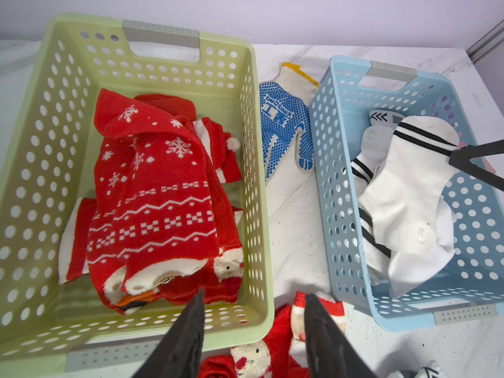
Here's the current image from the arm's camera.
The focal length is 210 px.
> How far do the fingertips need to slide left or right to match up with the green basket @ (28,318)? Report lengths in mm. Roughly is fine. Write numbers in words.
Left by one hundred ninety-two millimetres.
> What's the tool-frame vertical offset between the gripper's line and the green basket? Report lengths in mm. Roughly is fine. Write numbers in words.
Down by eighty-five millimetres.
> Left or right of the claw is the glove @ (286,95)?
Right.
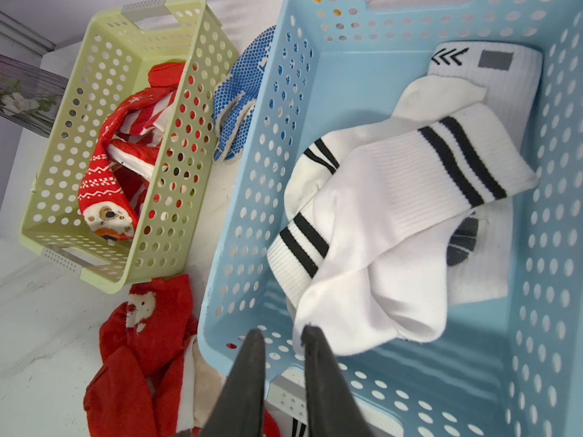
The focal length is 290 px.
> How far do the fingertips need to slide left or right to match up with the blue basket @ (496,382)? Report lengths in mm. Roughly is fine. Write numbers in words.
Right by one hundred fifty millimetres.
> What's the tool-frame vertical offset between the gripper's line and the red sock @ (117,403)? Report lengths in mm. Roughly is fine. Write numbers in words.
Down by two hundred fifteen millimetres.
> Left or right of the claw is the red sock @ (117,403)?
Left.
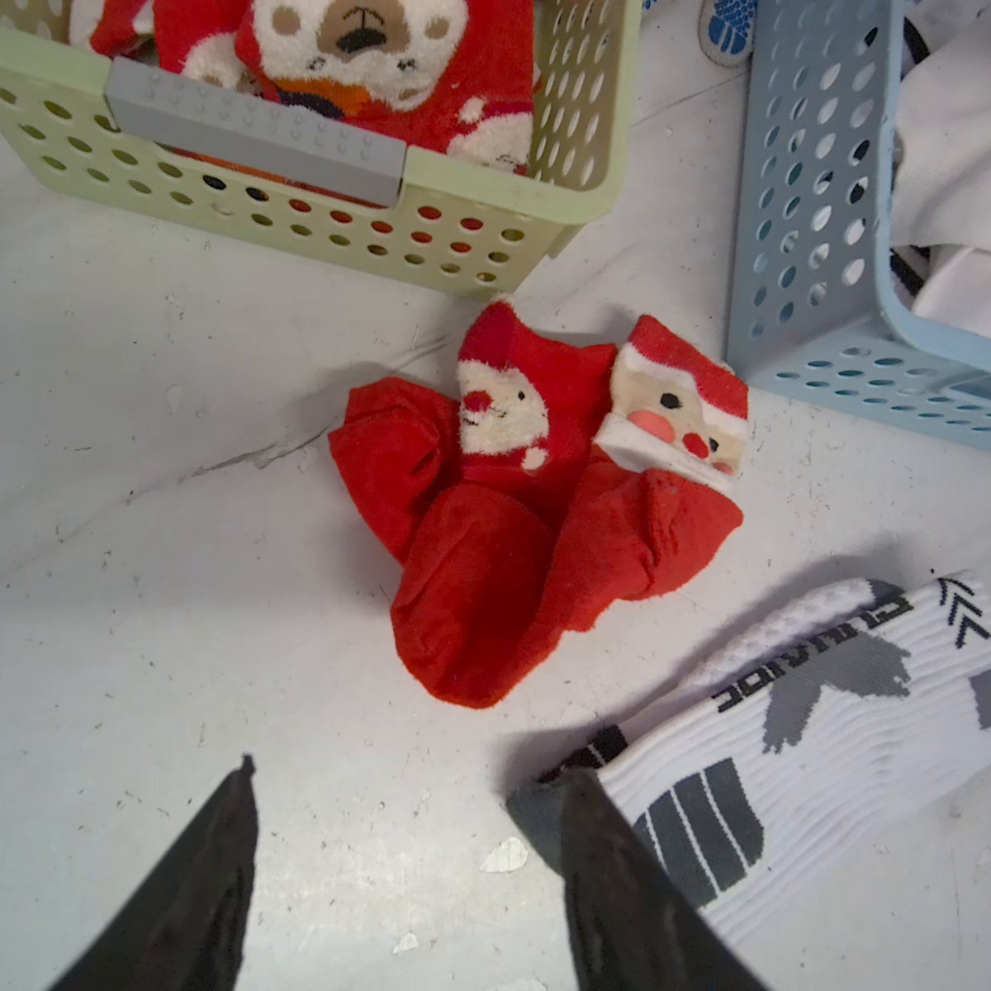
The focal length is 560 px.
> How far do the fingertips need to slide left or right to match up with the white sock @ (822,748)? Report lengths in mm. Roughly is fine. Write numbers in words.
Right by one hundred sixty-five millimetres.
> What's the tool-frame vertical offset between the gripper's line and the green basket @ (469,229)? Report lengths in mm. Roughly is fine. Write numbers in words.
Up by seventy-six millimetres.
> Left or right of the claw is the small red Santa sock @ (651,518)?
Right.
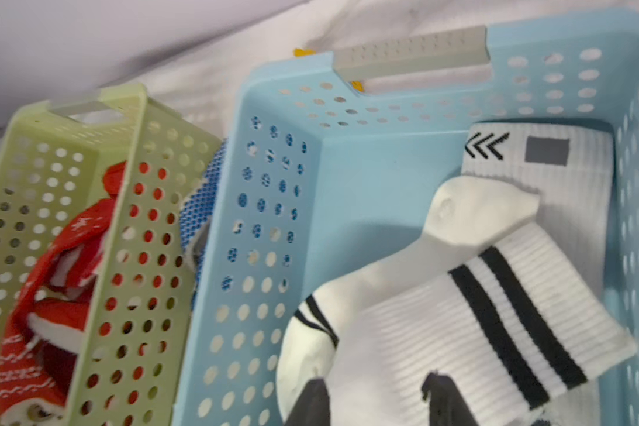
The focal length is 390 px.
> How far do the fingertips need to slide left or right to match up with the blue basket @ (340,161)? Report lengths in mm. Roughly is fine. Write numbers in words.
Left by twenty-seven millimetres.
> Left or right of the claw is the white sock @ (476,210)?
Right.
